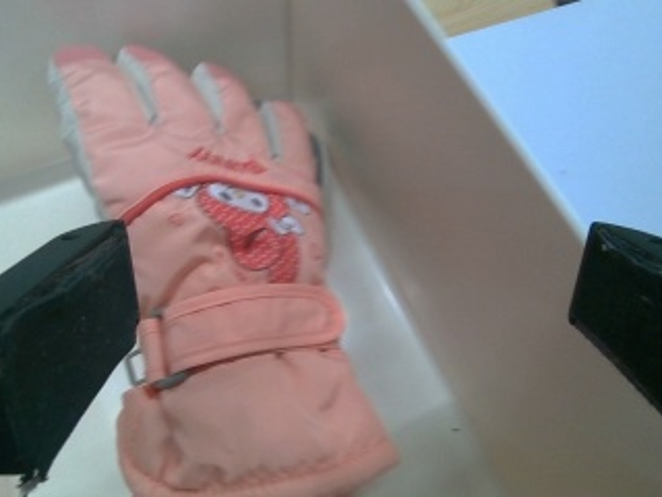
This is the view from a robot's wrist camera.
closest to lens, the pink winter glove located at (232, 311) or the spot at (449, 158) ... The pink winter glove located at (232, 311).
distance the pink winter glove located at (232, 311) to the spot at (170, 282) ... 2.4 cm.
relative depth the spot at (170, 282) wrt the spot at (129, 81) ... -3.7 cm.
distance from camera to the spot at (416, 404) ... 22.6 cm.
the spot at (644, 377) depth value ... 7.5 cm.
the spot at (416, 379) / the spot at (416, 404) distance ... 1.2 cm.
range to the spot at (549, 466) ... 17.6 cm.
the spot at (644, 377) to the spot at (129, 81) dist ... 19.6 cm.
